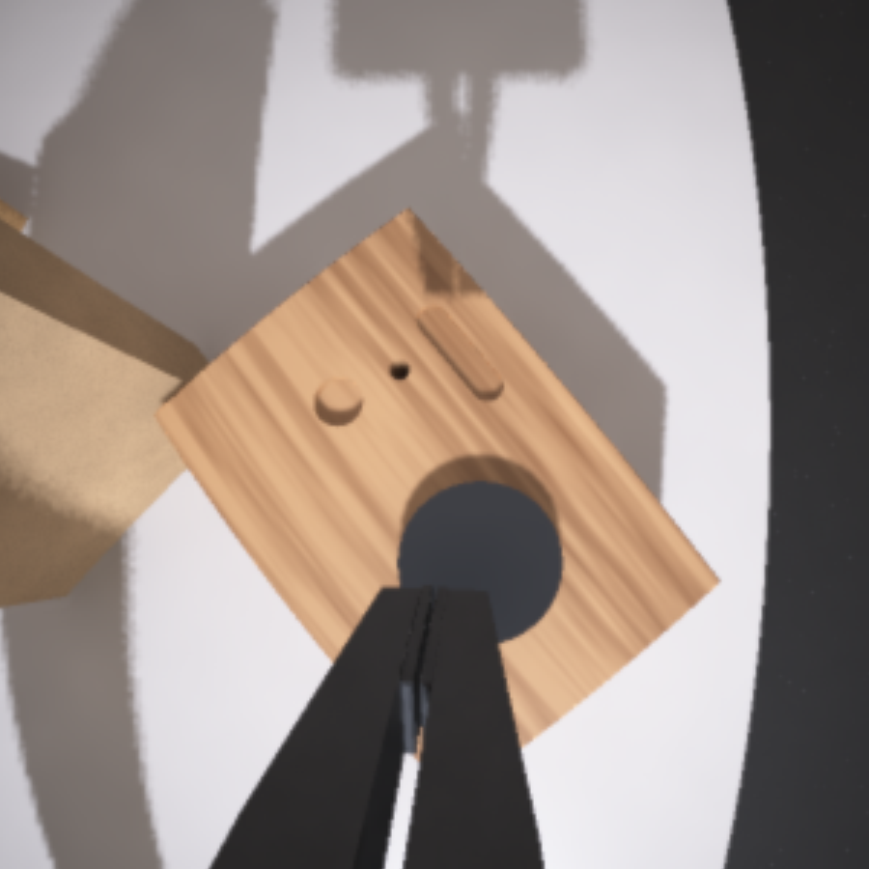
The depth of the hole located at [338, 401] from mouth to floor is 0.6 cm.
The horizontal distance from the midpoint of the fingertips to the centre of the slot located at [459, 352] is 7.4 cm.
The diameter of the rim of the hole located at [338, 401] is 1.7 cm.
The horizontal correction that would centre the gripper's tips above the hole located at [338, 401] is 7.0 cm.
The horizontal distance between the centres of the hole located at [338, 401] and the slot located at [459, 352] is 4.4 cm.
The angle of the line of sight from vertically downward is 8°.
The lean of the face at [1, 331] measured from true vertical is 0°.
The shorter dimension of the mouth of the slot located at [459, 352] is 1.1 cm.
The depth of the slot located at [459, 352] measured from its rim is 0.4 cm.
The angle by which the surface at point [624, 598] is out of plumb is 90°.
